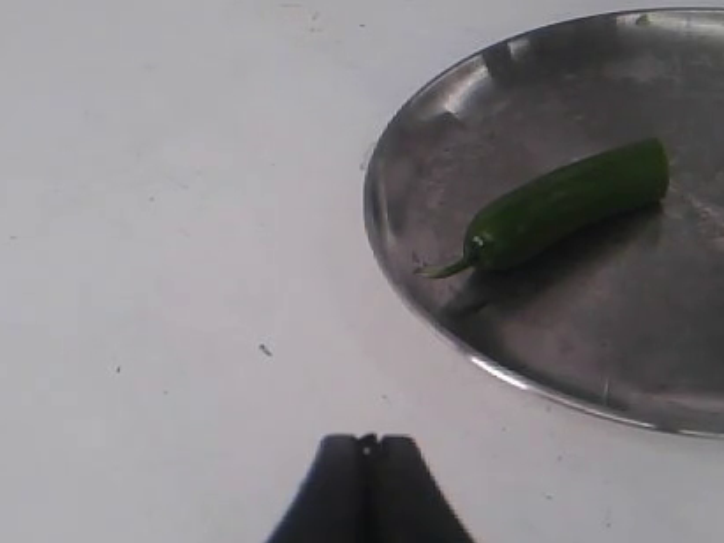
So which is further, pixel (187, 501) or pixel (557, 217)?
A: pixel (557, 217) B: pixel (187, 501)
A
What's the length of the vector from pixel (20, 305) to pixel (159, 284)?
A: 0.088 meters B: 0.060 meters
B
From where this photo was taken, how far away is pixel (20, 305)?
A: 0.369 meters B: 0.669 meters
A
Please report the distance between the lens and pixel (384, 348).
A: 0.156 meters B: 0.656 meters C: 0.320 meters D: 0.076 meters
C
Quick one: depth of pixel (340, 378)?
A: 0.312 meters B: 0.148 meters
A
